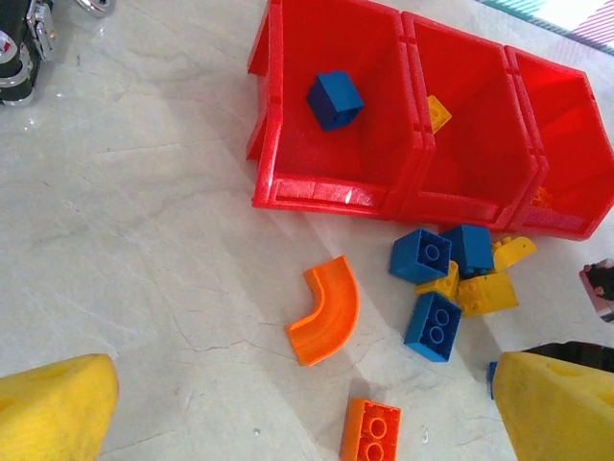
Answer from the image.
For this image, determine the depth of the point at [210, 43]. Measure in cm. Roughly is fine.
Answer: around 34 centimetres
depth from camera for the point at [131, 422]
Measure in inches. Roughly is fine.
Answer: around 9 inches
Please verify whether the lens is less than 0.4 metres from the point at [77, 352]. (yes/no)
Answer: yes
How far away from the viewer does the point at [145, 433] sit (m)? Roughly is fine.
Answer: around 0.23 metres
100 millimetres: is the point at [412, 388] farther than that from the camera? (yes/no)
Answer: yes
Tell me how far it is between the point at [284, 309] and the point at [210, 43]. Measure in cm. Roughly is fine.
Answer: around 25 centimetres
